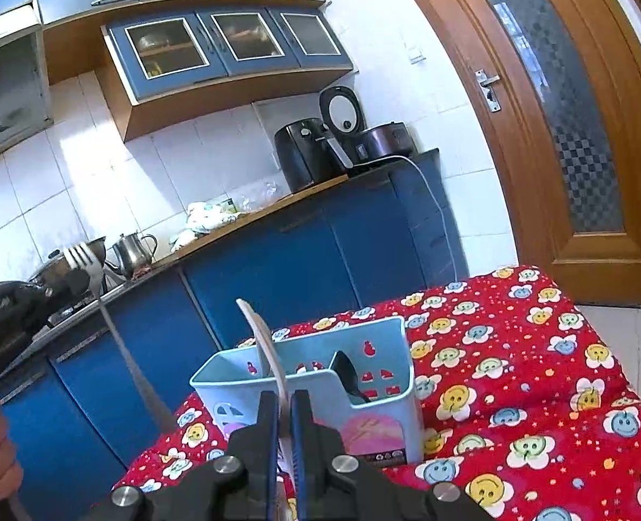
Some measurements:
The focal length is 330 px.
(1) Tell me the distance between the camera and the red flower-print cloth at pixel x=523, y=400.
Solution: Approximately 0.241 m
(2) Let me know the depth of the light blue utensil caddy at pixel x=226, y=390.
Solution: Approximately 0.249 m
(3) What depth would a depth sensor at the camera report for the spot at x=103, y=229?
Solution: Approximately 1.039 m
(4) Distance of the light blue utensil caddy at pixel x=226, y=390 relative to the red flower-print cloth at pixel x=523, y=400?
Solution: Approximately 0.268 m
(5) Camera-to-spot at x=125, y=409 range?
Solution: Approximately 0.612 m
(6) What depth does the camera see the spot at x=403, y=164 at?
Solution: Approximately 1.292 m
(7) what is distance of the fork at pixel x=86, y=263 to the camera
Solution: Approximately 0.209 m
